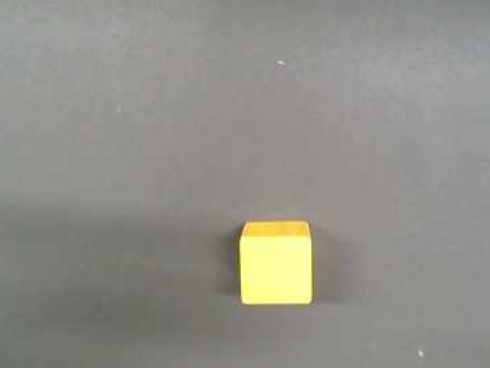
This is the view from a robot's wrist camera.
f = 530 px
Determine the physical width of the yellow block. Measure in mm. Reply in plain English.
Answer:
About 50 millimetres, judging by the image.
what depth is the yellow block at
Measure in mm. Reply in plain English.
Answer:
I'd say 367 millimetres.
